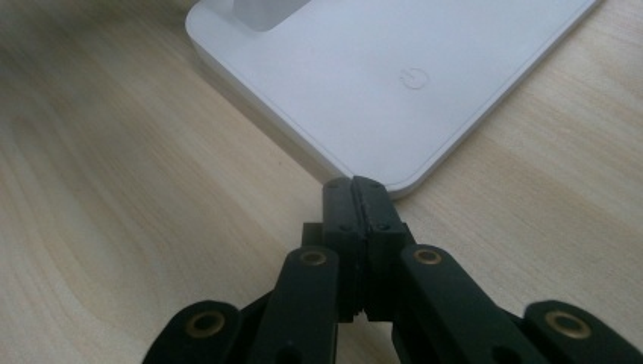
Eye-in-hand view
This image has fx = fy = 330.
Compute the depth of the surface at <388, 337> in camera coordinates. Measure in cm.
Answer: 9.9 centimetres.
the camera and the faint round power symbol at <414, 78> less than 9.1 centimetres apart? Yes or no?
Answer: No.
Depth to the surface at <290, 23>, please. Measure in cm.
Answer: 13.7 centimetres.
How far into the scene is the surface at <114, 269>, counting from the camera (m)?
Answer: 0.116 metres.
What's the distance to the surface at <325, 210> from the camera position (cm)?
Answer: 8.0 centimetres.
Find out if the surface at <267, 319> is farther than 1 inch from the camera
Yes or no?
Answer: Yes.
